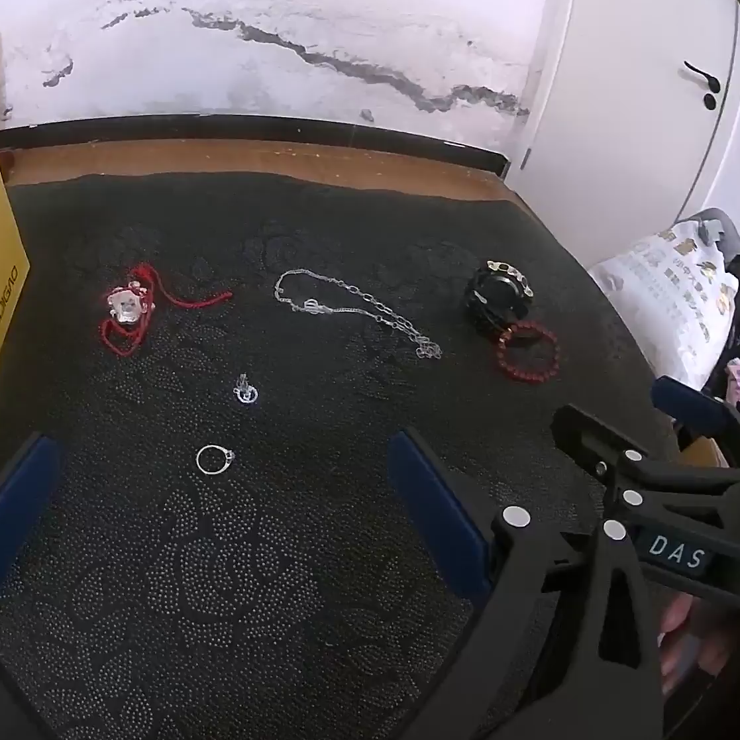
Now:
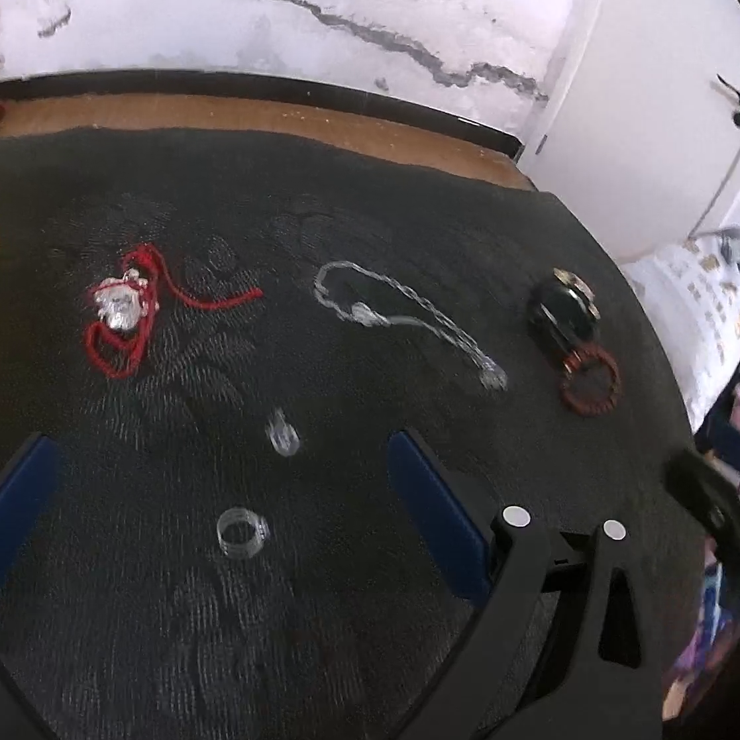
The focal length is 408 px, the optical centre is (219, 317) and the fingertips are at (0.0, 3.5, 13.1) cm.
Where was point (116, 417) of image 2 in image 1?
[124, 383]
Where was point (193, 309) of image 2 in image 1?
[180, 308]
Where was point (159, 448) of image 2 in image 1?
[155, 404]
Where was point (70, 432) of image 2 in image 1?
[89, 396]
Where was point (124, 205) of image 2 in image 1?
[126, 235]
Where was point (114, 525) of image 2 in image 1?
[119, 459]
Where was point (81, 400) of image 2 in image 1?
[97, 374]
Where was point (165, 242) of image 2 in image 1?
[159, 262]
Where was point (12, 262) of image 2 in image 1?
[41, 279]
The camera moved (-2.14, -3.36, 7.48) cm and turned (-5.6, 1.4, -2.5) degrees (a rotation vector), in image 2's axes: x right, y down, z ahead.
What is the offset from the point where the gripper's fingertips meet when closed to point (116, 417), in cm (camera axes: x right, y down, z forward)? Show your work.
Match in image 1: (124, 383)
Lens distortion: small
With the camera's turn undone = (124, 383) rotated by (5.6, -1.4, 2.5) degrees = (113, 338)
Disparity in y = 338 − 417 = -79 px
Pixels from centre = 338 − 317 = 21 px
Depth = (focal length × move down − pixels from centre × move ahead) ÷ disparity = (408 × (-3.36) − 21 × 7.48) ÷ (-79) = (-1370.88 − 157.08) ÷ (-79) = -1527.96 ÷ (-79) = 19.3 cm
Right of the camera ≈ -5.1 cm
Down from the camera ≈ 4.9 cm
From the fingertips = (right, down, depth) − fingertips = (-5.1, 4.9, 19.3) − (0.0, 3.5, 13.1) = (-5.1, 1.4, 6.2) cm
Between the fingers? no
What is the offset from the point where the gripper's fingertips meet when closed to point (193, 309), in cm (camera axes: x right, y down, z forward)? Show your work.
Match in image 1: (180, 308)
Lens distortion: small
With the camera's turn undone = (180, 308) rotated by (5.6, -1.4, 2.5) degrees = (171, 266)
Disparity in y = 266 − 309 = -43 px
Pixels from centre = 266 − 317 = -51 px
Depth = (focal length × move down − pixels from centre × move ahead) ÷ disparity = (408 × (-3.36) − (-51) × 7.48) ÷ (-43) = (-1370.88 − (-381.48)) ÷ (-43) = -989.4 ÷ (-43) = 23.0 cm
Right of the camera = (x − centre x) × depth ÷ focal length = (193 − 219) × 23.0 ÷ 408 = -1.5 cm
Down from the camera = (y − centre y) × depth ÷ focal length = (309 − 317) × 23.0 ÷ 408 = -0.5 cm
From the fingertips = (right, down, depth) − fingertips = (-1.5, -0.5, 23.0) − (0.0, 3.5, 13.1) = (-1.5, -4.0, 9.9) cm
Between the fingers? no
